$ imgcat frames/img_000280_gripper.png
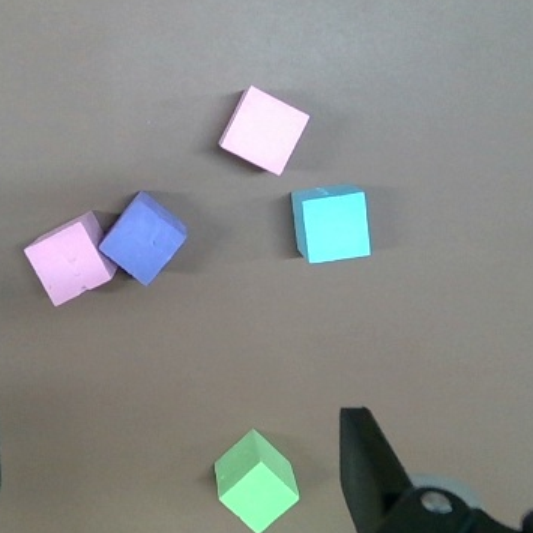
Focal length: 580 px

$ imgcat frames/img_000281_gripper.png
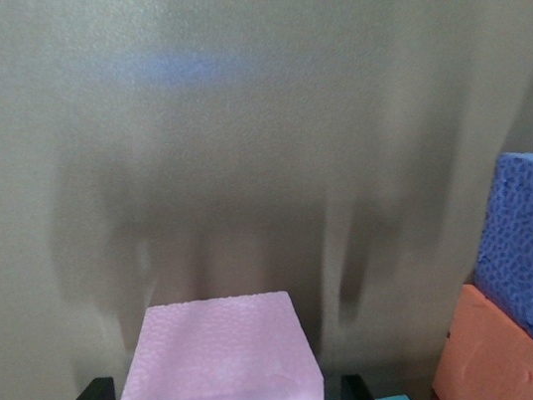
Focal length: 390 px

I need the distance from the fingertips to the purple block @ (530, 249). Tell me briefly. Approximately 12.8 cm.
